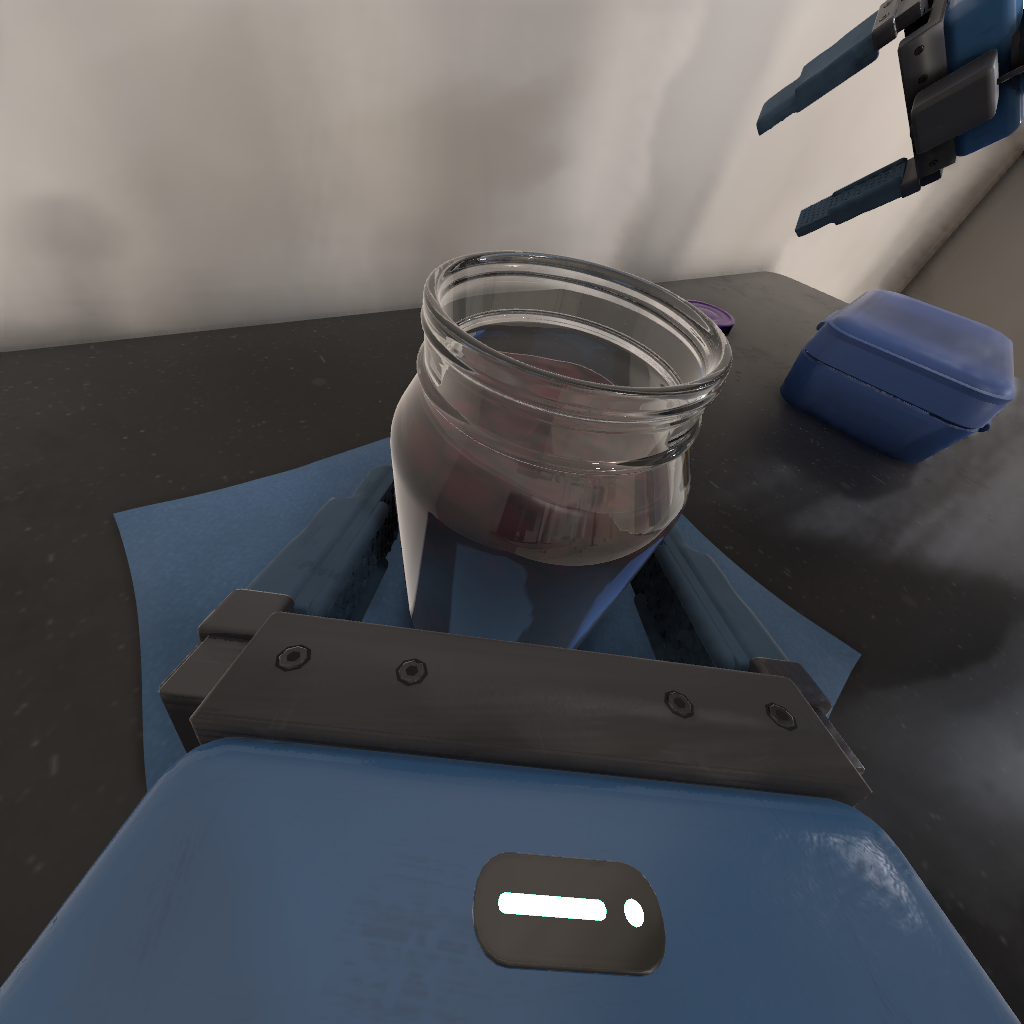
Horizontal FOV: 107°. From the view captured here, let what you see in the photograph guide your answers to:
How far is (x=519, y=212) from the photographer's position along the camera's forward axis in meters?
0.36

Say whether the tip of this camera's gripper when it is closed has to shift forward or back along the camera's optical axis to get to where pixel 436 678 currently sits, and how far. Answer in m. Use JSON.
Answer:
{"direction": "back", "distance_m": 0.096}

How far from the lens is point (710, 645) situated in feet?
0.30

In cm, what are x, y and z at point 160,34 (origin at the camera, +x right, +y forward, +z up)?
(-18.2, 19.4, 24.7)

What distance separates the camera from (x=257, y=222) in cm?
26.3

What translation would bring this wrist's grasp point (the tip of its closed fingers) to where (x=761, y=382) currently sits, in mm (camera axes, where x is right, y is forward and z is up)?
(248, 224, 133)

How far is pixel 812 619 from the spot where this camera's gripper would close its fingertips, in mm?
174

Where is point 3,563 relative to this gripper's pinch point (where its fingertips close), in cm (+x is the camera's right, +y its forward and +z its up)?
(-21.3, 0.2, -1.9)

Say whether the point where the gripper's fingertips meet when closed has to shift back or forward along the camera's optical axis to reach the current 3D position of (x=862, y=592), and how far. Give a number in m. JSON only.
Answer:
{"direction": "forward", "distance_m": 0.065}

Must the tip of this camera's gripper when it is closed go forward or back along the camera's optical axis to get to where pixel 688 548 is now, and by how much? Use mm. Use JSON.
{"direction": "back", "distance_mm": 29}

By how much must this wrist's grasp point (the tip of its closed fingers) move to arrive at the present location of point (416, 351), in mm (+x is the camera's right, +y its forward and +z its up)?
(-83, 159, 136)

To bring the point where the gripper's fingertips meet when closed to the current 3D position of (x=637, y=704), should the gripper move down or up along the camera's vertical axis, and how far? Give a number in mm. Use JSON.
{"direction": "down", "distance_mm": 28}

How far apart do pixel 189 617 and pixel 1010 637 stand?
0.42 m

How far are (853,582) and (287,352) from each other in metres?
0.41

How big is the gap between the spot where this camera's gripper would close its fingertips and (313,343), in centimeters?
25.3

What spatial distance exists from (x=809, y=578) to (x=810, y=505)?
0.234 feet

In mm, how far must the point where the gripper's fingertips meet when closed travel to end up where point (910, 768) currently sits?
198

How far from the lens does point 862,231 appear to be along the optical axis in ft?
2.59

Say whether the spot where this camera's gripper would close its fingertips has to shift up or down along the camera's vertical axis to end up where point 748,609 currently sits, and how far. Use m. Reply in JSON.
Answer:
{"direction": "down", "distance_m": 0.024}

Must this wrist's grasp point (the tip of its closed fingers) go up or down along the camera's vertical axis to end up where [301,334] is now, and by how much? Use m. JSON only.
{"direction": "up", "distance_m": 0.145}
